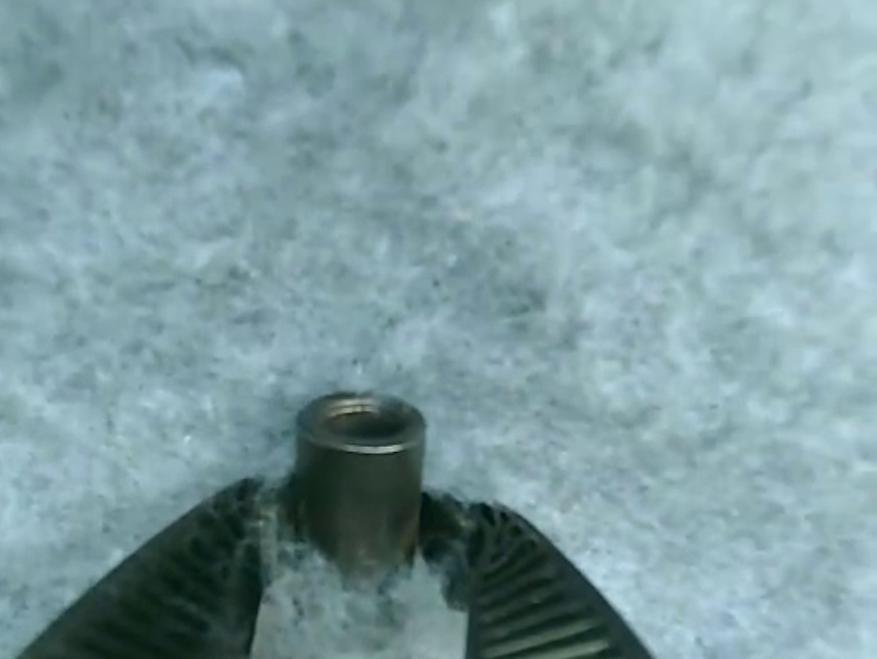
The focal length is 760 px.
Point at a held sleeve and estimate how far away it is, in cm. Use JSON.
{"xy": [359, 471], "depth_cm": 10.0}
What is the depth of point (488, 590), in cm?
9.5
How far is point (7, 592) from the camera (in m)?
0.124
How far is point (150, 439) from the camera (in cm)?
11.1
